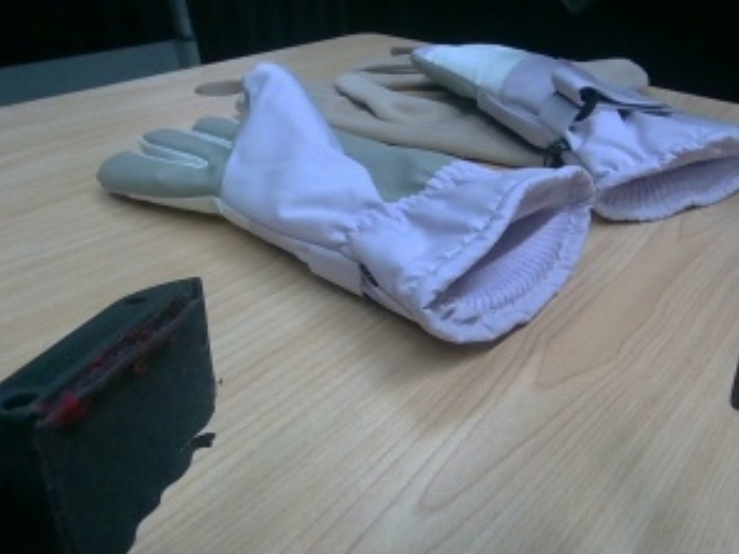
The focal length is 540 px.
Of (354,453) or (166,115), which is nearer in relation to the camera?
(354,453)

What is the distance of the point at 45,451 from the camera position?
56mm

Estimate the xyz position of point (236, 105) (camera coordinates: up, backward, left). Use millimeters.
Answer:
(138, -444, 106)

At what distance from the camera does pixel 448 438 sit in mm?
159

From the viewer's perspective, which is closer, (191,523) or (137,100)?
(191,523)

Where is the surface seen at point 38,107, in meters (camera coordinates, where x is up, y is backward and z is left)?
(0.134, -0.451, 0.260)

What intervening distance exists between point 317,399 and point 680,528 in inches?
4.33

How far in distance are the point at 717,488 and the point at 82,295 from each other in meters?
0.238

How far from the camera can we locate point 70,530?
0.059 m

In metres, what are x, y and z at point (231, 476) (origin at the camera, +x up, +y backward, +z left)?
(-0.056, -0.154, 0.038)

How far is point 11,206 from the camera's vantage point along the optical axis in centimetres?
30.3

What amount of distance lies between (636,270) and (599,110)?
0.093 m

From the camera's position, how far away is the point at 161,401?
0.075 m

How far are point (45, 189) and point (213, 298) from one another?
0.536 feet

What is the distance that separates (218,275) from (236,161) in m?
0.052

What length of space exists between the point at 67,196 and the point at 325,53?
355 millimetres

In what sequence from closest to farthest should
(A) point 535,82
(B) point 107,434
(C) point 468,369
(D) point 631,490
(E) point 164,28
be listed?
(B) point 107,434 < (D) point 631,490 < (C) point 468,369 < (A) point 535,82 < (E) point 164,28

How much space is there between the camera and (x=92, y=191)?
31.4 cm

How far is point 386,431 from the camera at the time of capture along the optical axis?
163 mm

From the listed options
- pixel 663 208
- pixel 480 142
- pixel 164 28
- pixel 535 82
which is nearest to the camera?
pixel 663 208

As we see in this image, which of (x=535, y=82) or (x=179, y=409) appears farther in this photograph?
(x=535, y=82)

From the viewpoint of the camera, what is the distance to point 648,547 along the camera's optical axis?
12.7 cm

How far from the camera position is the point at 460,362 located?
0.186 metres
